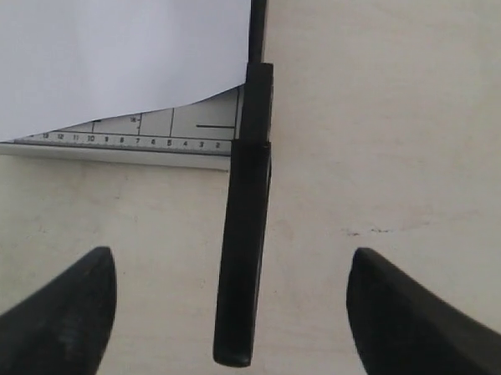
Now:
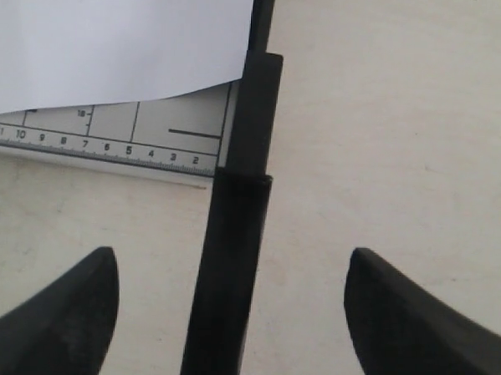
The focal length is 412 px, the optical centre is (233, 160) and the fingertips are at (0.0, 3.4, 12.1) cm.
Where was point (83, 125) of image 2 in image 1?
[135, 128]
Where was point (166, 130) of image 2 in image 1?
[194, 126]
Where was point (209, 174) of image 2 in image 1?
[228, 154]
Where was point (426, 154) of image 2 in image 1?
[397, 129]
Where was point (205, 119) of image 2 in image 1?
[222, 116]
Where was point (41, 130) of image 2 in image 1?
[105, 134]
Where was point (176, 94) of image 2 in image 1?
[199, 100]
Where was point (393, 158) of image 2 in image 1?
[371, 135]
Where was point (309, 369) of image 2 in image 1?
[319, 301]
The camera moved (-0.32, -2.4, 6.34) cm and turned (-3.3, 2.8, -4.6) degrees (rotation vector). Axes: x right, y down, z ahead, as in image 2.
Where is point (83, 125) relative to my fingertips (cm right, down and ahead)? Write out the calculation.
Same point in image 1: (135, 128)
Lens distortion: small
Without the rotation = (135, 128) rotated by (3.3, -2.8, 4.6) degrees = (117, 95)
Parallax in x = 117 - 83 = 34 px
Pixels from centre = 117 - 233 = -116 px
Depth = (focal length * move right - pixels from centre * move ahead) / parallax = (412 * (-0.32) - (-116) * 6.34) / 34 = (-131.84 - (-735.44)) / 34 = 603.6 / 34 = 17.8 cm
Right of the camera = (x - centre x) * depth / focal length = (83 - 233) * 17.8 / 412 = -6.5 cm
Down from the camera = (y - centre y) * depth / focal length = (125 - 160) * 17.8 / 412 = -1.5 cm
From the fingertips = (right, down, depth) - fingertips = (-6.5, -1.5, 17.8) - (0.0, 3.4, 12.1) = (-6.5, -4.9, 5.7) cm
Between the fingers? no
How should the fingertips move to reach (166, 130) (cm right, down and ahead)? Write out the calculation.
Same point in image 1: (194, 126)
Lens distortion: small
Without the rotation = (194, 126) rotated by (3.3, -2.8, 4.6) degrees = (177, 98)
Parallax in y = 98 - 130 = -32 px
Pixels from centre = 98 - 160 = -62 px
Depth = (focal length * move down - pixels from centre * move ahead) / parallax = (412 * (-2.4) - (-62) * 6.34) / (-32) = (-988.8 - (-393.08)) / (-32) = -595.72 / (-32) = 18.6 cm
Right of the camera = (x - centre x) * depth / focal length = (166 - 233) * 18.6 / 412 = -3.0 cm
Down from the camera = (y - centre y) * depth / focal length = (130 - 160) * 18.6 / 412 = -1.4 cm
From the fingertips = (right, down, depth) - fingertips = (-3.0, -1.4, 18.6) - (0.0, 3.4, 12.1) = (-3.0, -4.8, 6.5) cm
Between the fingers? no
